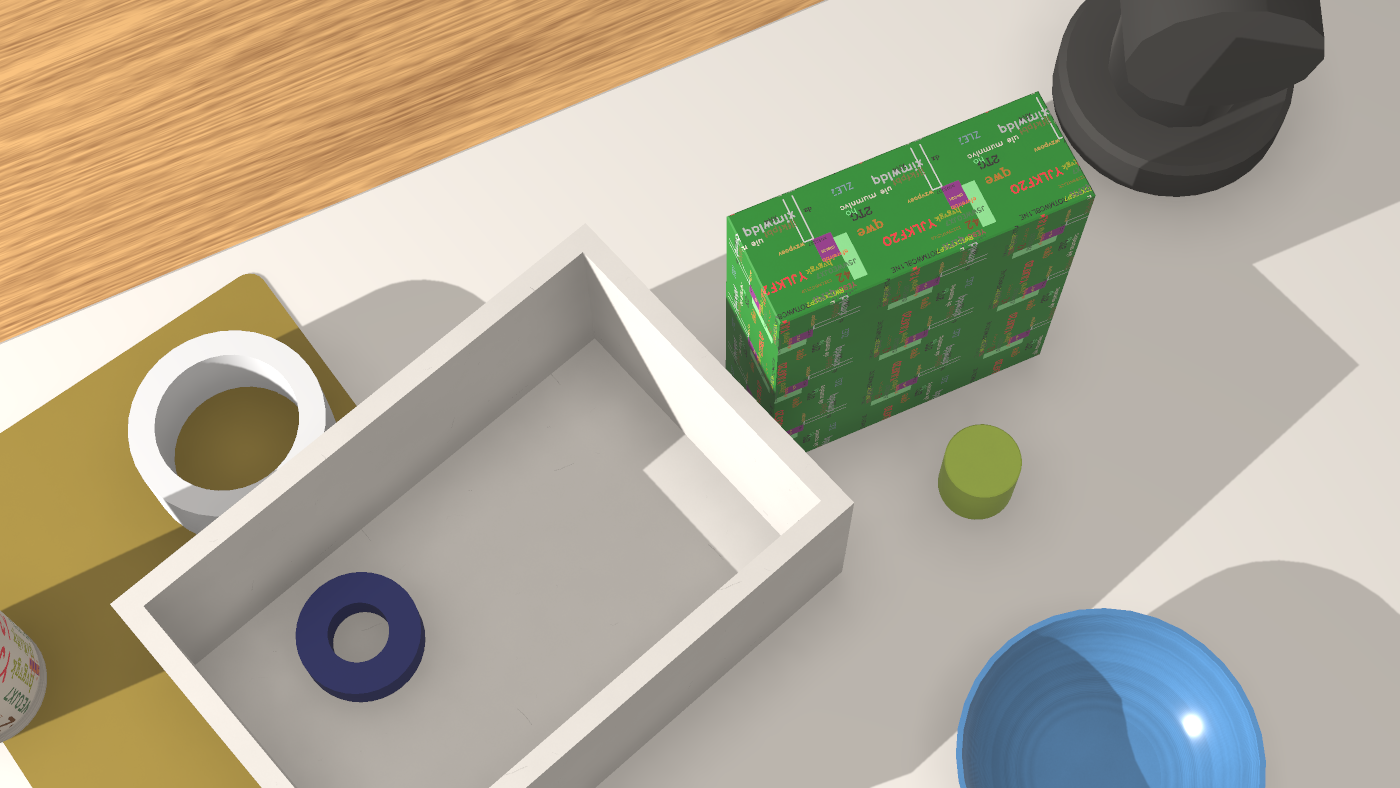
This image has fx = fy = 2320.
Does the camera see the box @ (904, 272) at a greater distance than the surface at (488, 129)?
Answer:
no
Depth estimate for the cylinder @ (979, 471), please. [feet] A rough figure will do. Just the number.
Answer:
4
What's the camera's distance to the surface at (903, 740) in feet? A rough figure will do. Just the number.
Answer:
4
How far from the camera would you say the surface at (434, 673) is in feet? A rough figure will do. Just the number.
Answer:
4
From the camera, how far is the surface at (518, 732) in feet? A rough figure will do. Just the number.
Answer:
4
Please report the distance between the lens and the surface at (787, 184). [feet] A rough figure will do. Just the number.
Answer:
4
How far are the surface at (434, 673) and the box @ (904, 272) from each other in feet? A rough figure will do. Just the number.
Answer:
1
